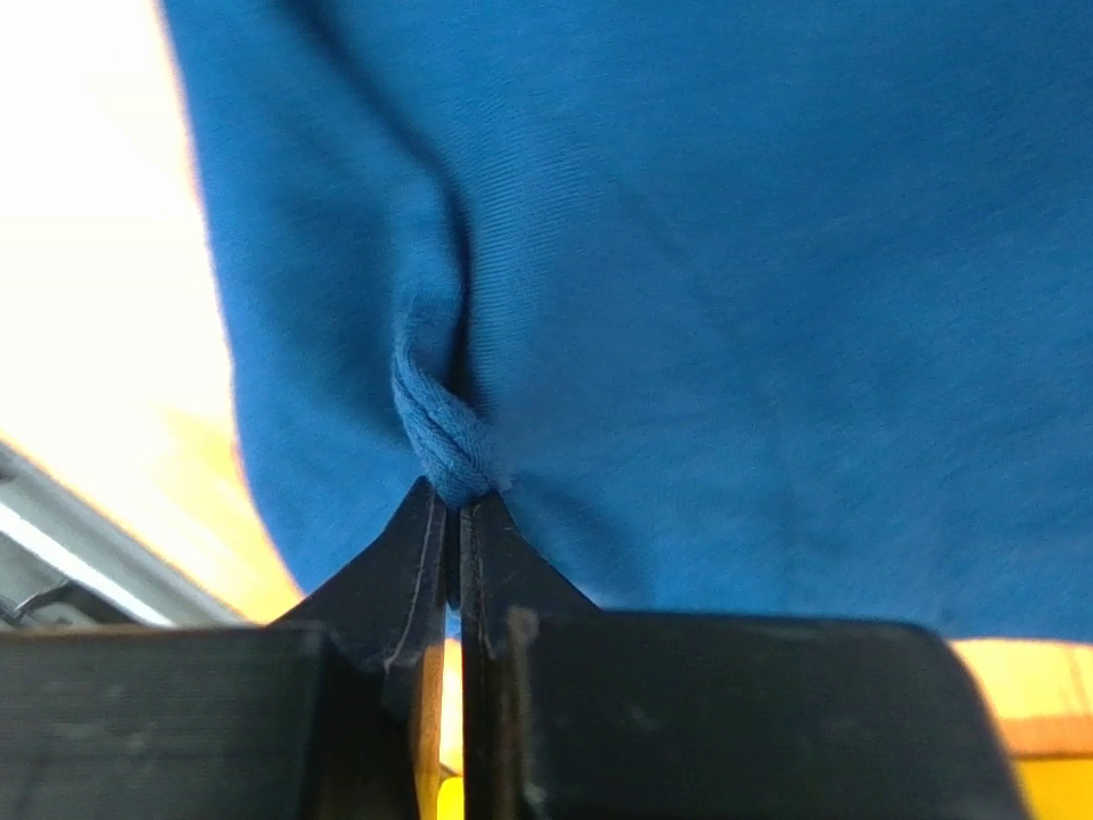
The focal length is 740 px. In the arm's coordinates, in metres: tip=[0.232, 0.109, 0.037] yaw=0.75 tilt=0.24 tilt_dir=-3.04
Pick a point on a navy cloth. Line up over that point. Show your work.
Navy cloth: pixel (711, 271)
Spot straight below the gripper: (470, 405)
Offset right in the picture ≈ 0.045 m
Offset up in the picture ≈ 0.042 m
Picture right, in the arm's axes = (cos(yaw), sin(yaw)) = (cos(0.75), sin(0.75)) = (0.732, 0.682)
Picture up, in the arm's axes = (-sin(yaw), cos(yaw)) = (-0.682, 0.732)
Move = offset right × picture right + offset up × picture up = 0.045 × (0.732, 0.682) + 0.042 × (-0.682, 0.732) = (0.004, 0.061) m
Goal = tip + move = (0.232, 0.109) + (0.004, 0.061) = (0.236, 0.170) m
Length of the move = √(0.004² + 0.061²) = 0.061 m
Lined up to begin with (within 0.02 m)? 0.061 ≥ 0.02, so no
